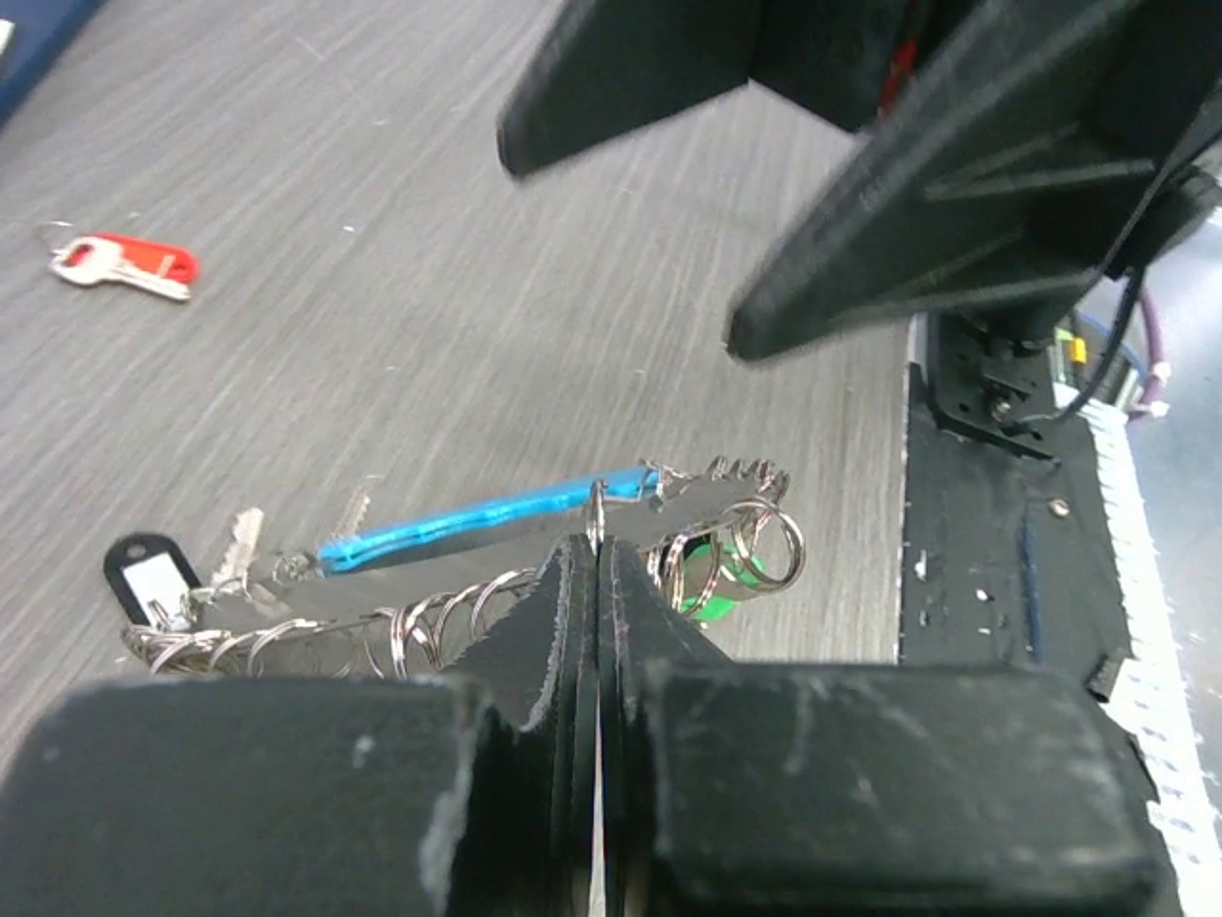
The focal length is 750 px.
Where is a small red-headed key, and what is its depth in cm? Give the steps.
Location: (125, 264)
Opposite edges: (49, 253), (197, 275)
Size in pixels = sqrt((197 - 49)**2 + (275 - 253)**2) = 150 px
Real size ~ 5.9 cm
Distance = focal length * real size / size in pixels = 750 * 5.9 / 150 = 29.5 cm
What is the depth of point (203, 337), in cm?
30.1
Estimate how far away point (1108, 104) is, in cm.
12.9
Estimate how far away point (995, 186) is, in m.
0.126
